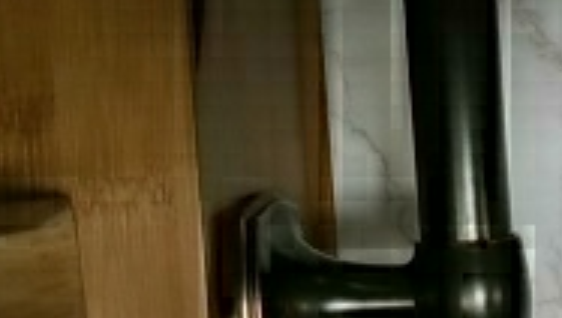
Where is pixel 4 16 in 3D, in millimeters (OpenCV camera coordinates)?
(-52, -27, 180)

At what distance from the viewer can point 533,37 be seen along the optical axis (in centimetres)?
27.9

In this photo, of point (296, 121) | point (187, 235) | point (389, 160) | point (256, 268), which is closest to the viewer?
point (187, 235)

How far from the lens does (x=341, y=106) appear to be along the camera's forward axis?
29.1 centimetres

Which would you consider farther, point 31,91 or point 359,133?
point 359,133

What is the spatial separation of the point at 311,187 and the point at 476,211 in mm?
77

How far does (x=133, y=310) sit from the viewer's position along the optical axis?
0.176 metres

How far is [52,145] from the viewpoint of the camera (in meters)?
0.178

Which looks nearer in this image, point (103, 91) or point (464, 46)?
point (103, 91)

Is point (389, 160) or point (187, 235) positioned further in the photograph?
point (389, 160)

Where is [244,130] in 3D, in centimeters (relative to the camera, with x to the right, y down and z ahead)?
(-0.8, -0.7, 21.3)

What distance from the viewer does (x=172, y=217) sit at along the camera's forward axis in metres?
0.173

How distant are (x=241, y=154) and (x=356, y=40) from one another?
0.095 metres

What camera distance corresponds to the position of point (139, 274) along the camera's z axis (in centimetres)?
17.5

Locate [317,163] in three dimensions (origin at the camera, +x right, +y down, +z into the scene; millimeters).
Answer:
(11, 1, 282)

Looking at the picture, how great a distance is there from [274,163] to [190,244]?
67 mm

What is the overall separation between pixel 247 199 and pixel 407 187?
0.299 ft

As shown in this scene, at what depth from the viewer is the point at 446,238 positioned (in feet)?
0.676

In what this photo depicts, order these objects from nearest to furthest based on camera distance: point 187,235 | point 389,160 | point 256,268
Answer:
point 187,235 < point 256,268 < point 389,160

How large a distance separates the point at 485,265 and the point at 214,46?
76 mm

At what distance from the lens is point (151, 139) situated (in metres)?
0.174

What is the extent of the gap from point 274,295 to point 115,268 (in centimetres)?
4.2

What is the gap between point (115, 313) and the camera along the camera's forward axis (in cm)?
17.6
